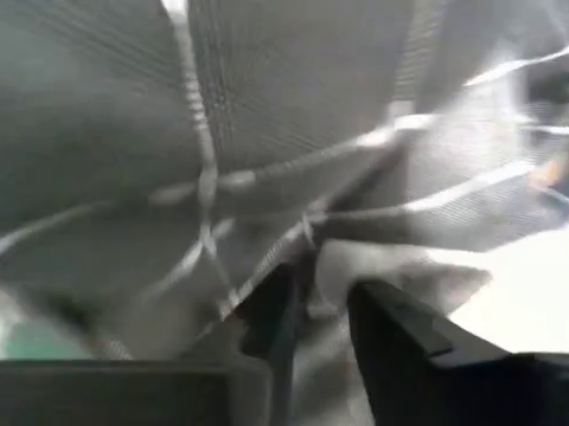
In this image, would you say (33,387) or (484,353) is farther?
(484,353)

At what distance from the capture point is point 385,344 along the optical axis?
7.8 cm

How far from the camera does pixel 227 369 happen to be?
0.117 ft

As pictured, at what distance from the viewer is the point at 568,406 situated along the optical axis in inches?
1.39

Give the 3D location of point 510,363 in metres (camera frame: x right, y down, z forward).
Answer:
(0.026, 0.017, 0.043)

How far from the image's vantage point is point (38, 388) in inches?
1.33

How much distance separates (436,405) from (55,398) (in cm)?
5.2

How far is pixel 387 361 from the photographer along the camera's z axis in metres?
0.077

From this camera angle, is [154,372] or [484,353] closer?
[154,372]

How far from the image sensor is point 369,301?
0.284 feet

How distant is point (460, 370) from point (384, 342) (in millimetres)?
26

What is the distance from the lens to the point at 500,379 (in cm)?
4.3

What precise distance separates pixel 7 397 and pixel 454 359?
0.056 meters

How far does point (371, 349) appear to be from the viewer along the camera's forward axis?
0.087m

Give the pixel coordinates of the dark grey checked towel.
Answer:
(256, 130)

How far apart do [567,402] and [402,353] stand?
0.036 metres

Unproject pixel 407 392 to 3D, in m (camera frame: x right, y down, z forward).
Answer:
(0.022, 0.032, 0.068)
